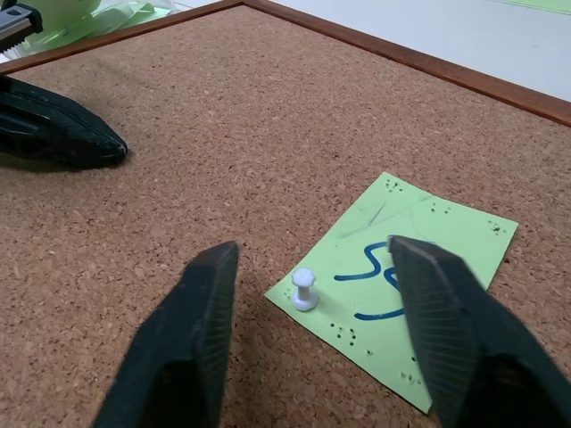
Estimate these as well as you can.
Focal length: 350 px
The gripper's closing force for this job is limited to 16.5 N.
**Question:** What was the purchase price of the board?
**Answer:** The photo cannot show that.

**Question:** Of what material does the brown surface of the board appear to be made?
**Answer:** The brown surface appears to be made of cork.

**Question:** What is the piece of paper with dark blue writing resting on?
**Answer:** The piece of paper is resting on the brown speckled board.

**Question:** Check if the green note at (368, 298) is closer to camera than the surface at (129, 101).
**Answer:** Yes.

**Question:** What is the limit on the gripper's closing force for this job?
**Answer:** The gripper's closing force is limited to 16.5 N.

